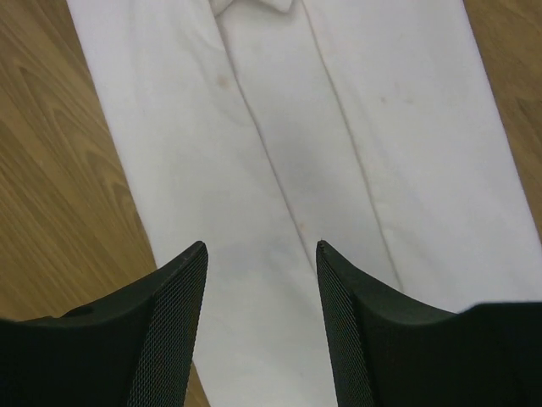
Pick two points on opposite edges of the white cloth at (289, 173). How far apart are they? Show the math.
Real size ≈ 27.2 cm
Opposite edges: (142, 222), (494, 106)
Apparent size = √((494 − 142)² + (222 − 106)²) = 371 px
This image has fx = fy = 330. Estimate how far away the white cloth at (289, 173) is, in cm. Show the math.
Depth = focal length × real size ÷ apparent size = 330 × 27.2 ÷ 371 = 24.2 cm
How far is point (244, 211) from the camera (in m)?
0.26
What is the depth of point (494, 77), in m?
0.22
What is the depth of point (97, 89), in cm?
26.4
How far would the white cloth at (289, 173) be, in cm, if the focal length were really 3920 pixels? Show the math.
Depth = focal length × real size ÷ apparent size = 3920 × 27.2 ÷ 371 = 287.4 cm
